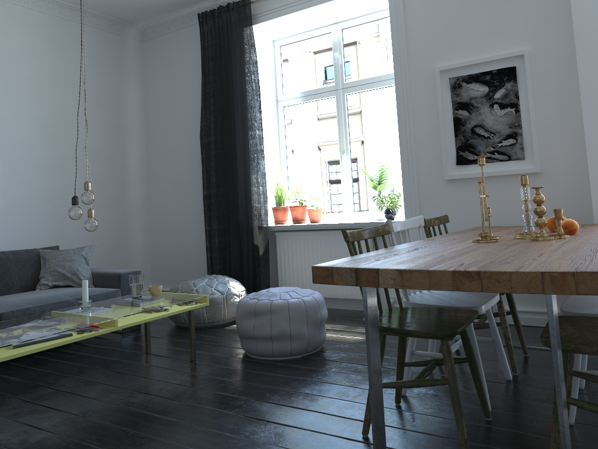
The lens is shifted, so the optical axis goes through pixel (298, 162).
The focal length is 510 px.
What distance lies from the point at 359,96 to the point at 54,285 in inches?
126

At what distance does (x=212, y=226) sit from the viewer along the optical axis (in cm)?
510

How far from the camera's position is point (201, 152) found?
5.30 meters

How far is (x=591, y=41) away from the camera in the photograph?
10.9ft

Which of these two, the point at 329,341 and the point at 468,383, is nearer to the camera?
the point at 468,383

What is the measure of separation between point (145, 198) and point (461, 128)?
363 cm

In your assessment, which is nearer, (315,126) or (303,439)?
(303,439)

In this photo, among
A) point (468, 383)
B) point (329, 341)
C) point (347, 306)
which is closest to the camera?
point (468, 383)

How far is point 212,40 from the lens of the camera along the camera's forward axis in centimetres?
524

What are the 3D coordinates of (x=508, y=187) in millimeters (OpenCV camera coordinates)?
(1530, 181, 3758)

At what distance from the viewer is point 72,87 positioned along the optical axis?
5.25 metres

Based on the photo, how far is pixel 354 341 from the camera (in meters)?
3.50

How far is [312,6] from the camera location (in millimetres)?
4738

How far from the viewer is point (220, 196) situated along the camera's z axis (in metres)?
5.12

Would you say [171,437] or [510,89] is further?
[510,89]

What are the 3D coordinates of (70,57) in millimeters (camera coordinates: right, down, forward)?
(-2342, -1086, 5268)

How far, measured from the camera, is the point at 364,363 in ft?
9.82

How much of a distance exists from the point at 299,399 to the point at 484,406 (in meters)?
0.86

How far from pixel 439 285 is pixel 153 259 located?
479 cm

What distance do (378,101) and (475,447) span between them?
11.2 ft

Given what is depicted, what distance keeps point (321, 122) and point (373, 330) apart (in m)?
3.55

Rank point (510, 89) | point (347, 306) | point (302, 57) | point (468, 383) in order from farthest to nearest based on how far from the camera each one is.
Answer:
point (302, 57)
point (347, 306)
point (510, 89)
point (468, 383)

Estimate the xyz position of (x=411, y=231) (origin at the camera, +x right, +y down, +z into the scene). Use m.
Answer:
(0.90, 0.55, 4.13)
